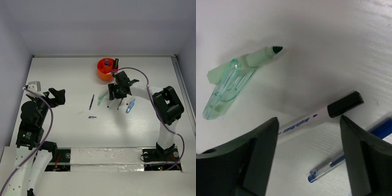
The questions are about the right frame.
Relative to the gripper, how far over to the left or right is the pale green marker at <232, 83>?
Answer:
It comes to 7 cm left.
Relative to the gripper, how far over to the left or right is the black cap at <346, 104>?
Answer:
It comes to 3 cm right.
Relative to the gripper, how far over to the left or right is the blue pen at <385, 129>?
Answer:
It comes to 7 cm right.
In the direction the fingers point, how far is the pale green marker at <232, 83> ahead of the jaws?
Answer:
Roughly 2 cm ahead of the tips.
